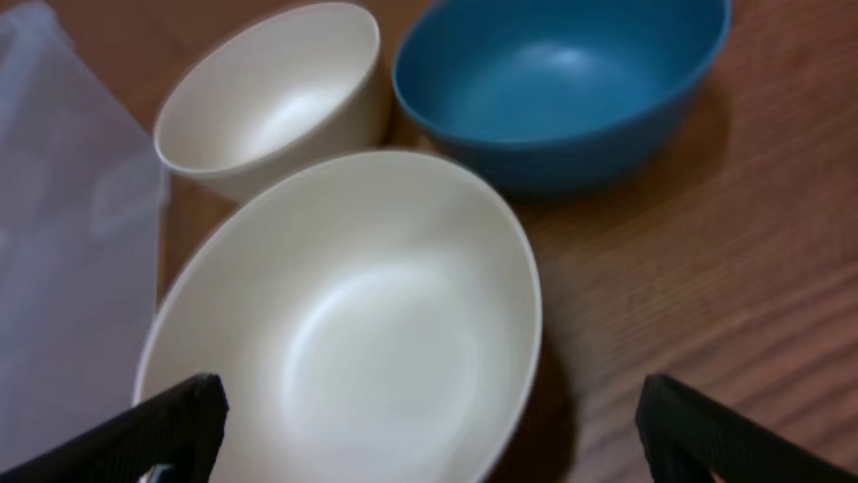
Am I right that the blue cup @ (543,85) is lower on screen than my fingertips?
no

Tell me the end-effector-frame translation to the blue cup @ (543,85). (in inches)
3.0 inches to the right, 1.8 inches up, 8.9 inches forward

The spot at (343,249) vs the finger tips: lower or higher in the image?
higher

